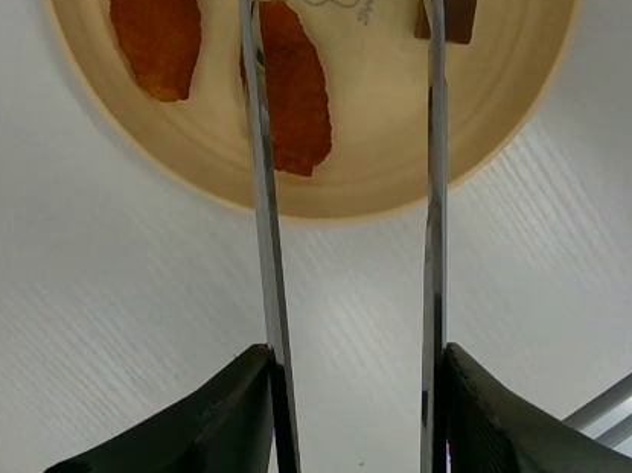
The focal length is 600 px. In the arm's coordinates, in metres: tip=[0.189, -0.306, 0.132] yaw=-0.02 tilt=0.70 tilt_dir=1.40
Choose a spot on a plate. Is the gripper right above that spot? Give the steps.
Plate: at (358, 8)
Spot straight below the gripper: (323, 279)
Gap right in the image ≈ 0.015 m
Gap up in the image ≈ 0.111 m
Image right, in the arm's axes = (cos(yaw), sin(yaw)) = (cos(-0.02), sin(-0.02)) = (1.000, -0.020)
Image up, in the arm's axes = (-sin(yaw), cos(yaw)) = (0.020, 1.000)
Move = gap right × image right + gap up × image up = 0.015 × (1.000, -0.020) + 0.111 × (0.020, 1.000) = (0.017, 0.111) m
Target = tip + move = (0.189, -0.306) + (0.017, 0.111) = (0.206, -0.195) m
Length of the move = √(0.017² + 0.111²) = 0.112 m
Lined up (within 0.02 m)? 0.112 ≥ 0.02, so no
